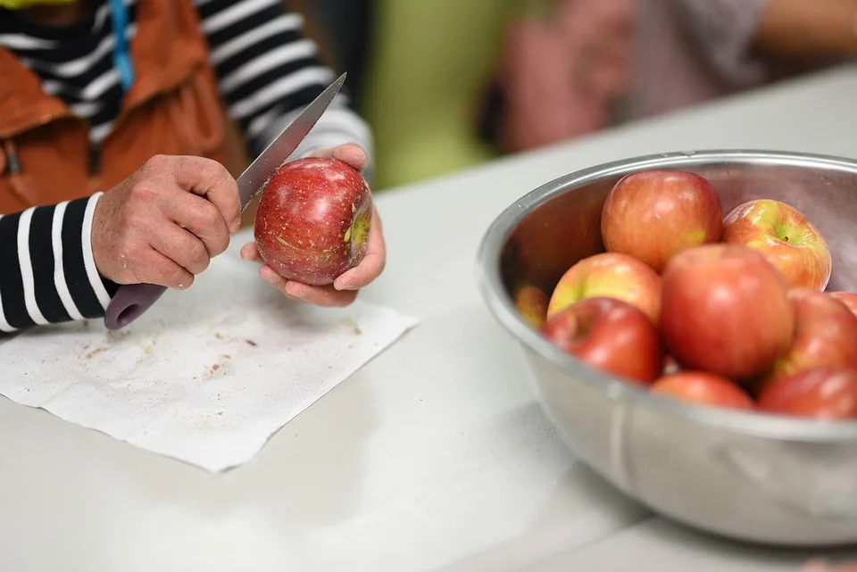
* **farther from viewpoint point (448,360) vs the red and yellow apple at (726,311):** Point (448,360)
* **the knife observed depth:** 33.3 inches
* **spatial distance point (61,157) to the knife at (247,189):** 10.6 inches
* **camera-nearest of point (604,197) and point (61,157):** Point (604,197)
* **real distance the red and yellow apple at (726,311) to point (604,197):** 6.5 inches
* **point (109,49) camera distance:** 42.1 inches
